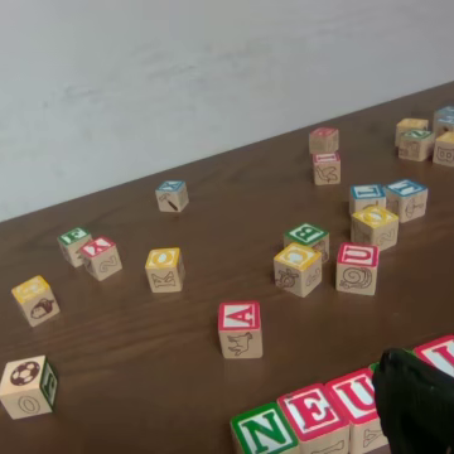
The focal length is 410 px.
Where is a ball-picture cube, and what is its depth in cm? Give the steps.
Location: (33, 294)
Edges: (26, 281), (46, 320)
Span in pixels = √((46 - 26)² + (320 - 281)²) = 44 px
Physical span ≈ 4.1 cm
Distance = focal length · physical span / span in pixels = 410 · 4.1 / 44 = 38.2 cm
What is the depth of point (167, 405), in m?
0.283
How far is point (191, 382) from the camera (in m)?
0.295
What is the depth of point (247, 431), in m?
0.224
